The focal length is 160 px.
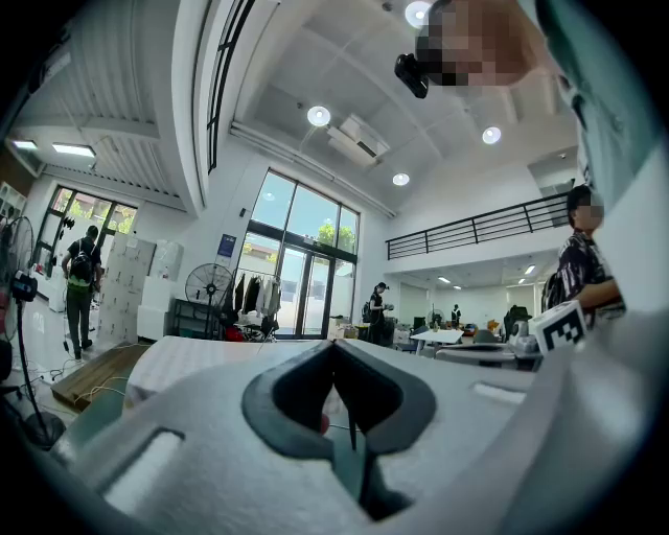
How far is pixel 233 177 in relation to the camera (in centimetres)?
300.2

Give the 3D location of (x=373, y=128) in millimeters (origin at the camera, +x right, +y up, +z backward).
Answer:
(1162, 3902, -3641)

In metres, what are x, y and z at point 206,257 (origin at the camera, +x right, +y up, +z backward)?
(-2.469, 0.099, -2.570)

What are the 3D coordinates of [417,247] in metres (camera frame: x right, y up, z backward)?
(2.811, 0.522, -4.870)

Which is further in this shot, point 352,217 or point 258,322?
point 352,217

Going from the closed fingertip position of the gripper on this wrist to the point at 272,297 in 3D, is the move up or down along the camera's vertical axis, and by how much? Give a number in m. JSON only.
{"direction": "down", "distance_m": 0.651}

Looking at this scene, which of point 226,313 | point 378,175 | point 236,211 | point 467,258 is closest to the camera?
point 226,313

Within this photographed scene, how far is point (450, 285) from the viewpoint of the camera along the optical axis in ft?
20.628

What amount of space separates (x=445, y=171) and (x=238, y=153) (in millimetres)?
6382

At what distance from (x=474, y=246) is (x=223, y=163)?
674.4 centimetres

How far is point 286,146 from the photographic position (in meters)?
3.381

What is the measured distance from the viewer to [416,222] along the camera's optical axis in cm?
503.3

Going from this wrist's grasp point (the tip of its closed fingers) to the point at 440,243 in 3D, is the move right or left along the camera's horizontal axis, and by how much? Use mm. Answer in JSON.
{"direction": "right", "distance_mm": 3213}

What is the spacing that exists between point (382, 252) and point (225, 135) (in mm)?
5953

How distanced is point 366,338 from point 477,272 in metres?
4.304

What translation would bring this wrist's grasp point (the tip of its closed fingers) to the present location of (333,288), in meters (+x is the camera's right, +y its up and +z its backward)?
(0.007, -0.736, -4.553)

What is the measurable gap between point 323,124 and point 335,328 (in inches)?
196.04

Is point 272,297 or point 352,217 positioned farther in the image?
point 352,217

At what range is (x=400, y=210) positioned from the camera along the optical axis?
5658 mm

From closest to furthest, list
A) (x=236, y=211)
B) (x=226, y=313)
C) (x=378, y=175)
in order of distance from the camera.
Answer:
1. (x=226, y=313)
2. (x=236, y=211)
3. (x=378, y=175)

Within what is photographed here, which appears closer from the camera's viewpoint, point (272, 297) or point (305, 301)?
point (272, 297)

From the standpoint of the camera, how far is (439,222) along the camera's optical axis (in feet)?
14.280

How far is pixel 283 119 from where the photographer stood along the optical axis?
10.999ft

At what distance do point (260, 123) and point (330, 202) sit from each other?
3.216m

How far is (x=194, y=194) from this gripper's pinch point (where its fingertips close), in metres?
3.173

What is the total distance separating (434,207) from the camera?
456.3 centimetres

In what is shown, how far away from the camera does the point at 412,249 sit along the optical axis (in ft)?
16.351
